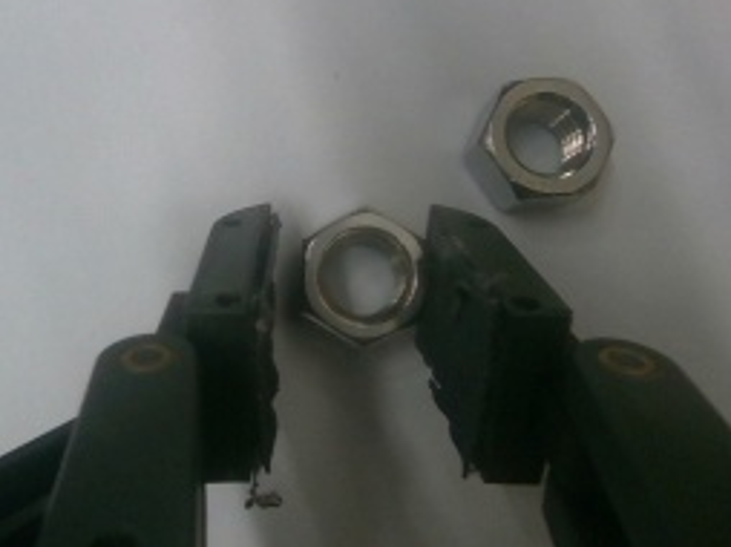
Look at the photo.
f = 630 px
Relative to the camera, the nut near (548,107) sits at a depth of 10.9cm.
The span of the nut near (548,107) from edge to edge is 2.0cm.
